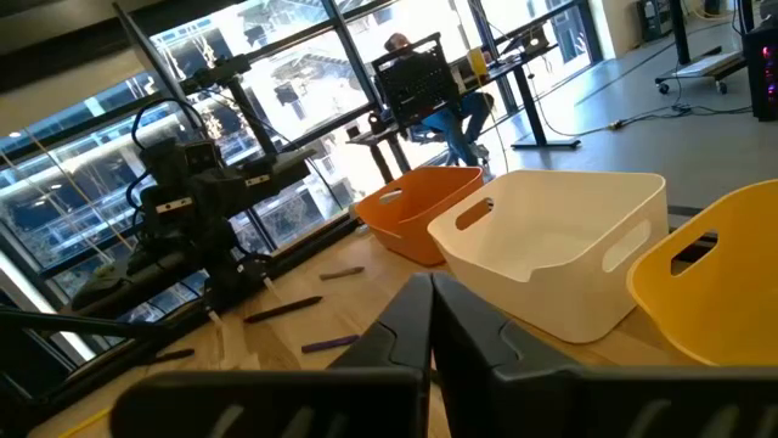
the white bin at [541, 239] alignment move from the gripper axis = Right by 0.155 meters and down by 0.124 meters
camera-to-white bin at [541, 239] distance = 0.452 meters
